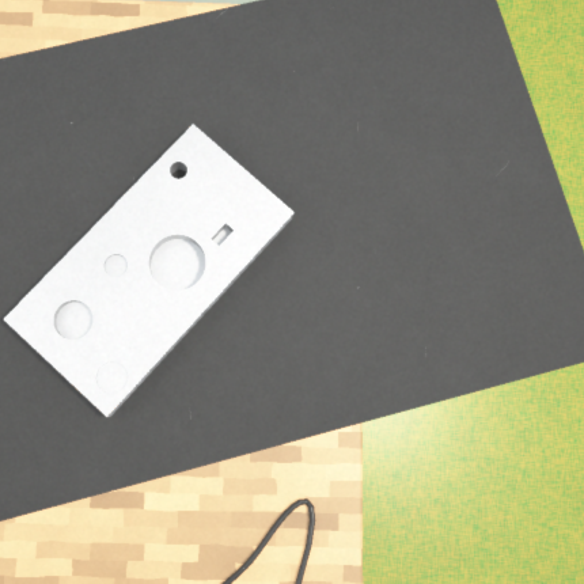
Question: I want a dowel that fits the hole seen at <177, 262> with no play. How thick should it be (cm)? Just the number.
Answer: 4

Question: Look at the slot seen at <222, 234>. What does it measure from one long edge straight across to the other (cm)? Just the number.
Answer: 1

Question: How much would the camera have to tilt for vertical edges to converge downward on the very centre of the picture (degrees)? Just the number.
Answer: 10

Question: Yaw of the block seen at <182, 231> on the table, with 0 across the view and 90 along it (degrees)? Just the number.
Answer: 49

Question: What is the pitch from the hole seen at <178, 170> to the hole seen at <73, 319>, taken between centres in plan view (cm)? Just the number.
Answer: 14

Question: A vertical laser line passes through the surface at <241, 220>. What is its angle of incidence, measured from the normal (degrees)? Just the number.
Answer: 0

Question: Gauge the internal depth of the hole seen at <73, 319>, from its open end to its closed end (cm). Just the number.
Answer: 1

